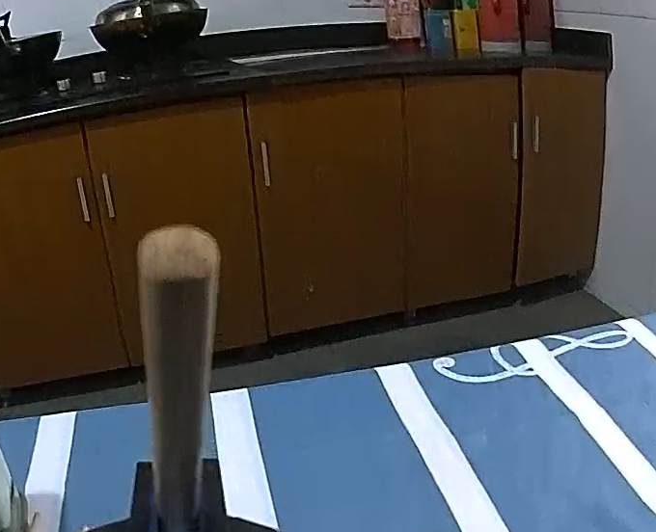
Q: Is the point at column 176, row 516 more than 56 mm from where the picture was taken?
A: Yep
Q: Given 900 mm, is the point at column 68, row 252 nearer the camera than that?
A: Nope
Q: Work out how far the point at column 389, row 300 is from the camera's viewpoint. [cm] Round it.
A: 169
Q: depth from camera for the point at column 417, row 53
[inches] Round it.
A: 65
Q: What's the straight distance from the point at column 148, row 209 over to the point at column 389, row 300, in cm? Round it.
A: 72
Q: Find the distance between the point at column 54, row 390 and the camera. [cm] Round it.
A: 146
